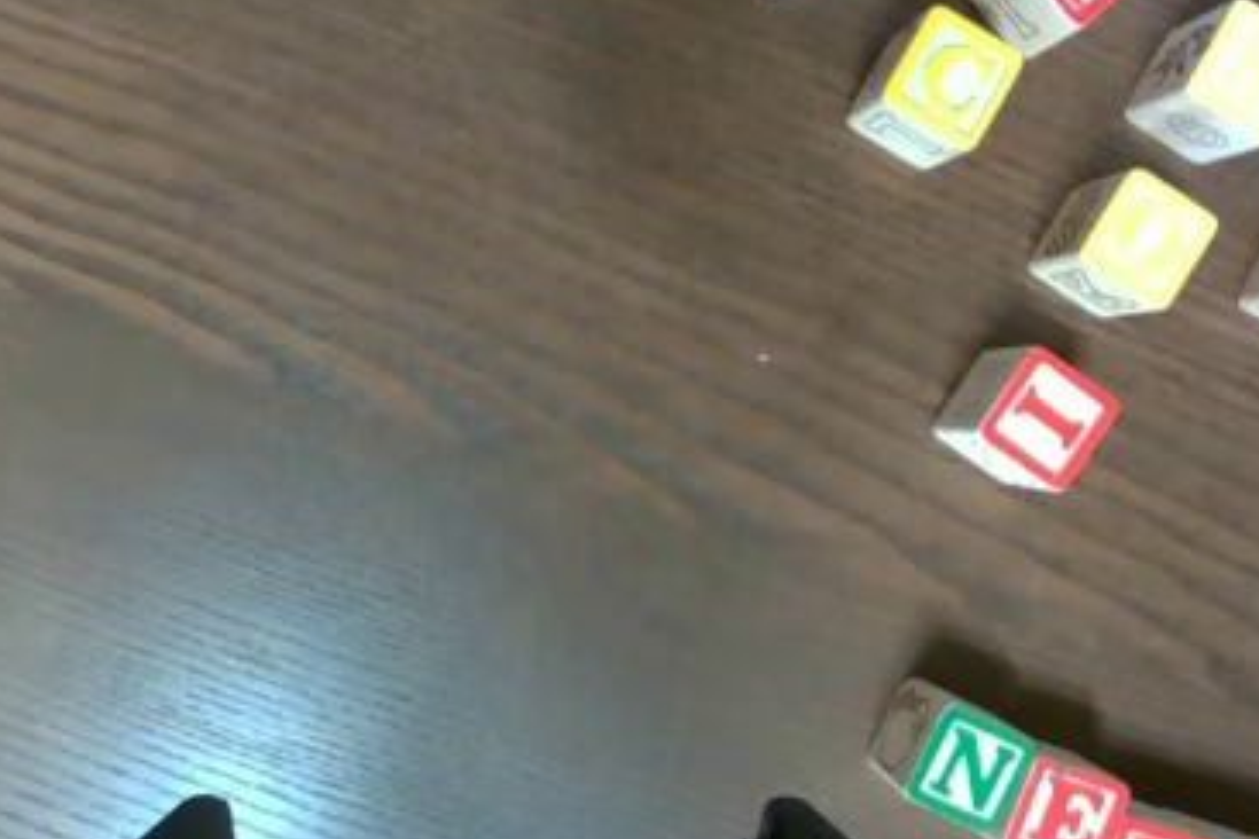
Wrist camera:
> Can you tell how far the yellow cube located at (x=1119, y=249) is from the camera? [centimeters] Roughly is fine. Return JSON.
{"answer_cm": 30}
> To pick up the yellow cube located at (x=1119, y=249), how wide is it across? [centimeters] Roughly is fine. Return JSON.
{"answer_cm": 4}
